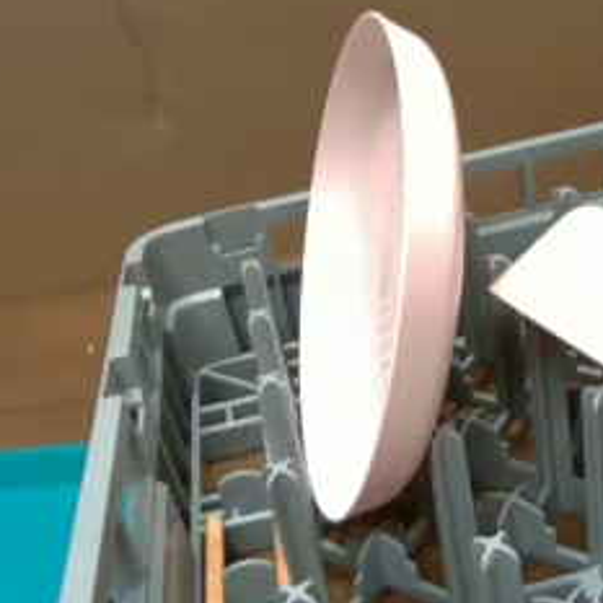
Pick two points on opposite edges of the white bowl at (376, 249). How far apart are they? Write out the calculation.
True size: about 15.2 cm
Edges: (367, 508), (398, 27)
Size in pixels = sqrt((398 - 367)^2 + (508 - 27)^2) = 482 px
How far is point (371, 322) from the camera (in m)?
0.361
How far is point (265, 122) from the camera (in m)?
0.594
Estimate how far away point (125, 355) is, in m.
0.334
